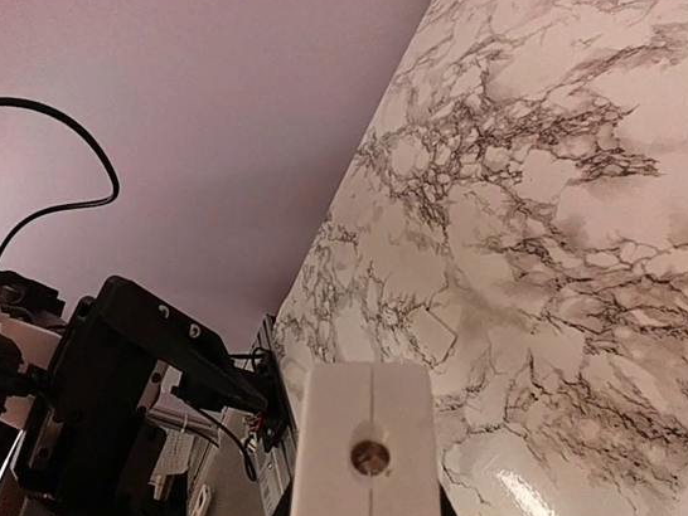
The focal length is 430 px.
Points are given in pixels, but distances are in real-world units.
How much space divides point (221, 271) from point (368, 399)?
745mm

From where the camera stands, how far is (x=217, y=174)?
71.6 centimetres

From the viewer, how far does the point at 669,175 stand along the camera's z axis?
0.626 feet

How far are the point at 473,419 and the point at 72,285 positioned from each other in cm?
73.8

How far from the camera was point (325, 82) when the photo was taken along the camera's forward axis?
716 millimetres

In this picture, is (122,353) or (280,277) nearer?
(122,353)

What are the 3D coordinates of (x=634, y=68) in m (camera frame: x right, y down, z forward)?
(0.198, -0.131, 0.232)

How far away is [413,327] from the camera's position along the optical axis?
1.218ft

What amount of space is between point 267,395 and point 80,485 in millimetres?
458

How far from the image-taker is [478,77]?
1.401 ft

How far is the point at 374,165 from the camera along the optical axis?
602 millimetres

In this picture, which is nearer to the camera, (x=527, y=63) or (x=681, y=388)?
(x=681, y=388)

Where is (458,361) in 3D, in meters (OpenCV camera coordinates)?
(0.083, 0.076, 0.303)

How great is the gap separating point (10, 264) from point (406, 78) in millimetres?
779

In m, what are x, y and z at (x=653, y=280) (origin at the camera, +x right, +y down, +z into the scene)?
(0.160, 0.011, 0.185)

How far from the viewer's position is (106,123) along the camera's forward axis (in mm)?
640

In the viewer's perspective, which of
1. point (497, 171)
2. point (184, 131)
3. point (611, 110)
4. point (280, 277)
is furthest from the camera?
point (280, 277)

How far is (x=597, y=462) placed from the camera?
0.175m

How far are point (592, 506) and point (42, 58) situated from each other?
894 mm

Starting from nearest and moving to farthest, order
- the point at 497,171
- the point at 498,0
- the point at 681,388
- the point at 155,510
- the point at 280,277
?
1. the point at 681,388
2. the point at 497,171
3. the point at 498,0
4. the point at 280,277
5. the point at 155,510

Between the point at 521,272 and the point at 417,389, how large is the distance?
24.4 cm

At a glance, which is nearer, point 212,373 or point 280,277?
point 212,373

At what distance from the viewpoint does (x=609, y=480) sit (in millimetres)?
164
